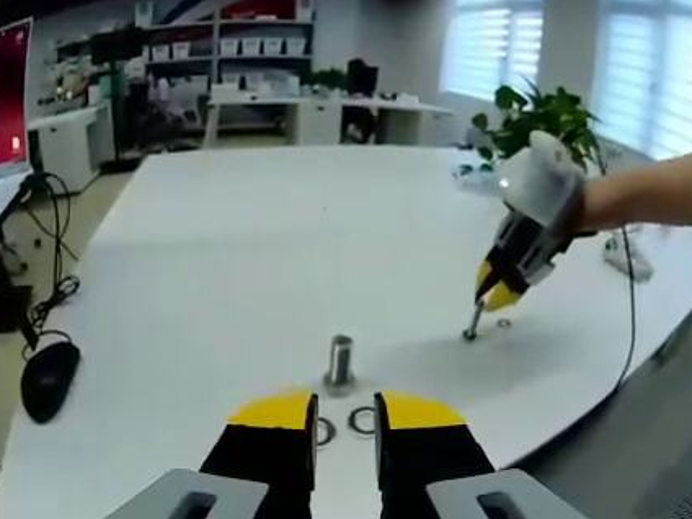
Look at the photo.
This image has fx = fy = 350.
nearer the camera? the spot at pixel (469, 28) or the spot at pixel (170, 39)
spot at pixel (469, 28)

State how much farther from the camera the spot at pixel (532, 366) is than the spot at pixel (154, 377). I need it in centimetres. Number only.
5.4

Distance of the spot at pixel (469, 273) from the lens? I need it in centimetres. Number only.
55.7

